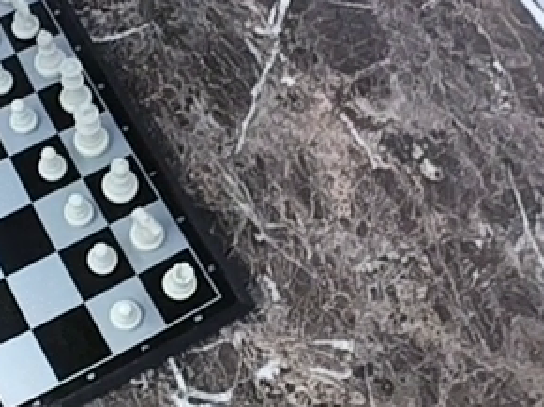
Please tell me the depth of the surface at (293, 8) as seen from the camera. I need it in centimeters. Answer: 43.6 cm
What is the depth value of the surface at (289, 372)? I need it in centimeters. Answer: 35.0 cm
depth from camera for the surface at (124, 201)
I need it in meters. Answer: 0.344 m
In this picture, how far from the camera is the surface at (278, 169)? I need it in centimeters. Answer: 39.1 cm
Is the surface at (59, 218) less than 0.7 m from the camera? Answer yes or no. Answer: yes
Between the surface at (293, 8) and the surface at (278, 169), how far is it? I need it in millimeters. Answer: 124 mm
